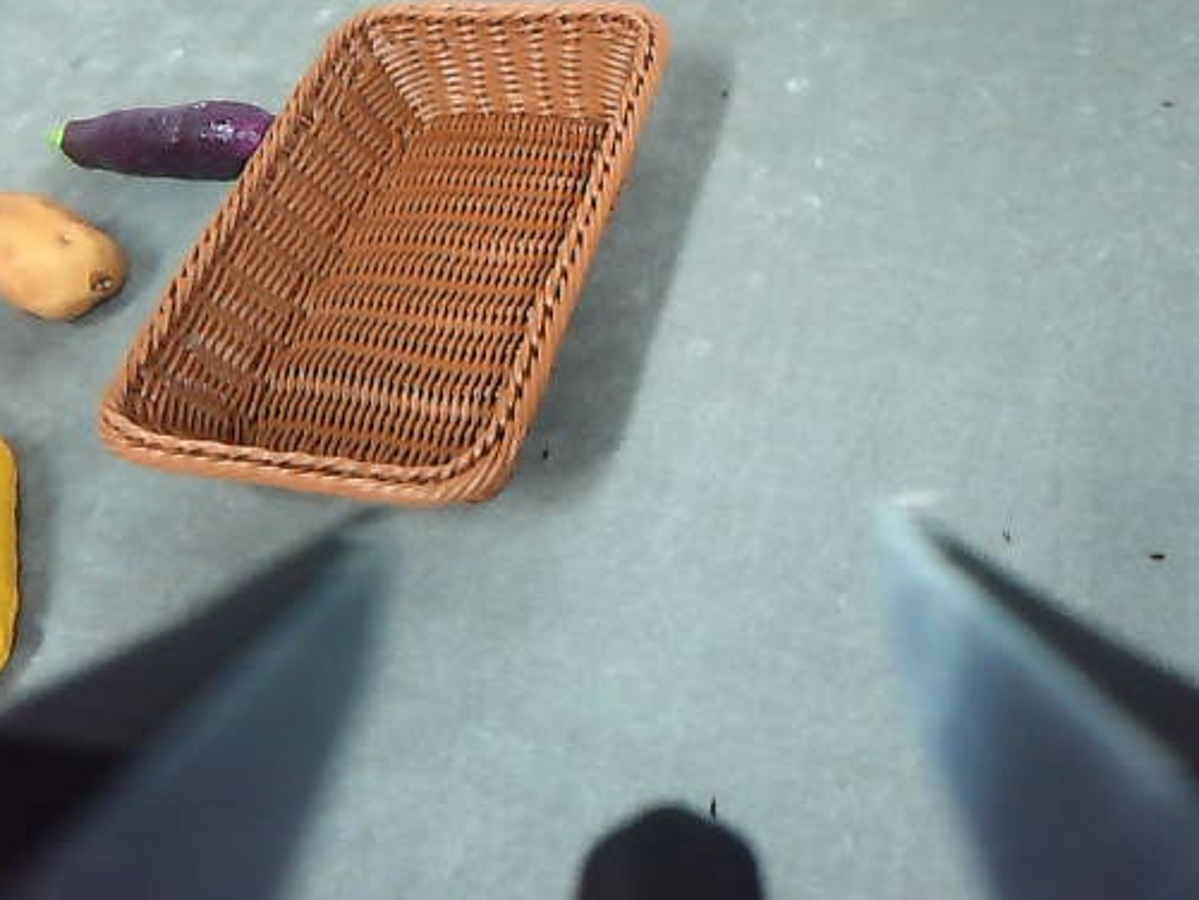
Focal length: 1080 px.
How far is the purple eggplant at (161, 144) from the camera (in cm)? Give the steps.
True size ~ 3.7 cm
Edges: (161, 108), (161, 175)
Size in the image = 175 - 108 = 67 px
Distance = focal length * true size / size in the image = 1080 * 3.7 / 67 = 59.6 cm
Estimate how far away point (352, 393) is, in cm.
49.6
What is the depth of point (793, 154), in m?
0.546
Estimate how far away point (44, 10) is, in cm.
75.0
